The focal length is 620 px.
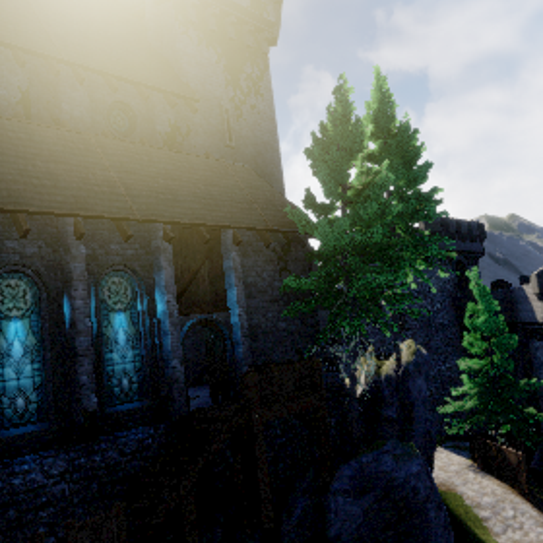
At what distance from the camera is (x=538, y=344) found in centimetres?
4197

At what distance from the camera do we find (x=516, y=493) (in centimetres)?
2872

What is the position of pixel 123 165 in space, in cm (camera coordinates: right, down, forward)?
(-461, -340, 2011)

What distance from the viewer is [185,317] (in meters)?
19.9

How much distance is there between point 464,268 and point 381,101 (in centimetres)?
2994

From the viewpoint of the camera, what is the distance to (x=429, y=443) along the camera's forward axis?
1049 inches

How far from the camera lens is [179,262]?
20.2 m

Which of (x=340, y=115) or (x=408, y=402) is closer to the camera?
(x=340, y=115)

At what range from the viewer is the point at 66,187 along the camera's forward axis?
17.6 m

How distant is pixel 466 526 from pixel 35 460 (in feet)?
60.3

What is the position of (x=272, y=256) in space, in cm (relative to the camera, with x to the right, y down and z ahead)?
(12, -60, 2378)

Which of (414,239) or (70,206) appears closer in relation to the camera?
(70,206)

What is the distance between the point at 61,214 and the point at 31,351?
3.53 meters

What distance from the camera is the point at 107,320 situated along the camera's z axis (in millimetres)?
18024

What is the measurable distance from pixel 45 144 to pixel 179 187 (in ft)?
14.6

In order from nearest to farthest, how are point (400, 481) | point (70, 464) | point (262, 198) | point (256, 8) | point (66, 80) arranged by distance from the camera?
point (70, 464)
point (400, 481)
point (66, 80)
point (262, 198)
point (256, 8)

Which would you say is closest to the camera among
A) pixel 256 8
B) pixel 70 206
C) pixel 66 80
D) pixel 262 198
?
pixel 70 206

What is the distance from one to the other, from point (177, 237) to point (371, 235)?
643 centimetres

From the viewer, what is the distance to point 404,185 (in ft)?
87.9

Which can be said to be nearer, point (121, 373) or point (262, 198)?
point (121, 373)

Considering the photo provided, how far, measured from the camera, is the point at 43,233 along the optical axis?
16863 millimetres

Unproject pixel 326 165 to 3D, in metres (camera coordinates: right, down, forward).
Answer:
(2.04, -3.82, 21.97)

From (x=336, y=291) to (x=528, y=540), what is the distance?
42.6ft
